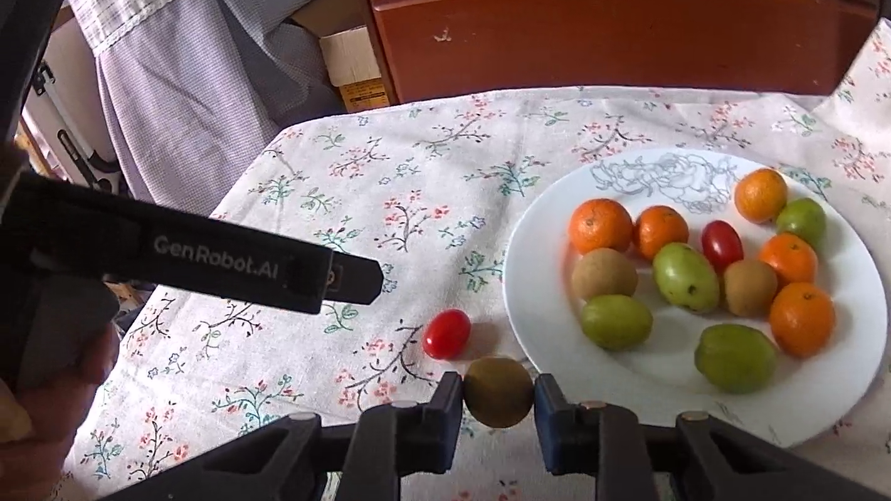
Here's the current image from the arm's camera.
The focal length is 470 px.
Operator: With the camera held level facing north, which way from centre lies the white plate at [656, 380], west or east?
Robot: east
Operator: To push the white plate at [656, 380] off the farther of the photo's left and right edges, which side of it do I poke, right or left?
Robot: right
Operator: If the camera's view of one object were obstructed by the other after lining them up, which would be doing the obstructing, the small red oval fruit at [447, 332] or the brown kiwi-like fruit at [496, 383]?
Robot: the brown kiwi-like fruit
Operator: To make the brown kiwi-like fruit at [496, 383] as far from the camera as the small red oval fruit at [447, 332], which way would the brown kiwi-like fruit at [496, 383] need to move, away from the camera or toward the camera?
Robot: away from the camera
